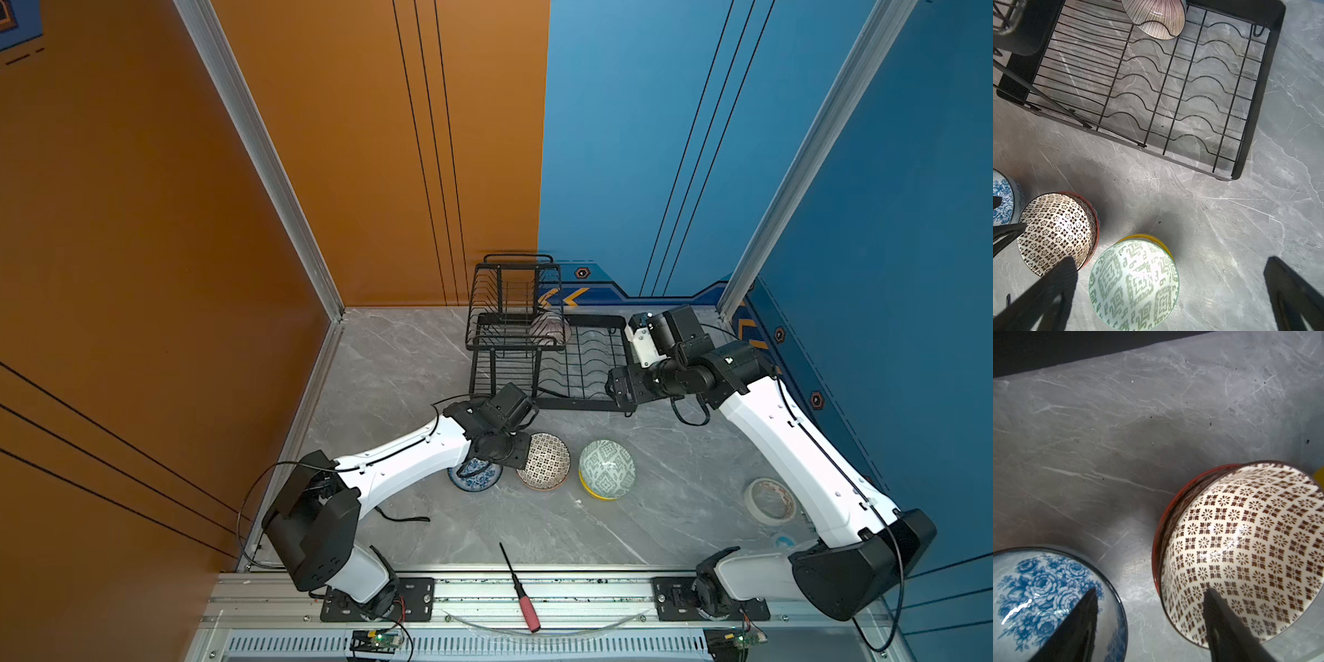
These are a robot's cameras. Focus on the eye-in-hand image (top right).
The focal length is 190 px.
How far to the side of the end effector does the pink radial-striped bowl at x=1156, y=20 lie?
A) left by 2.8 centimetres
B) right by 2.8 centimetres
A
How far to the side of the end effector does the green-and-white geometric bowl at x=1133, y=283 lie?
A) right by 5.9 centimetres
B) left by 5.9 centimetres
B
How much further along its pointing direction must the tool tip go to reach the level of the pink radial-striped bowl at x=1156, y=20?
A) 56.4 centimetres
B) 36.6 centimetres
B
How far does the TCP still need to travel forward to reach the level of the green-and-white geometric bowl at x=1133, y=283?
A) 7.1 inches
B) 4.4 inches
B
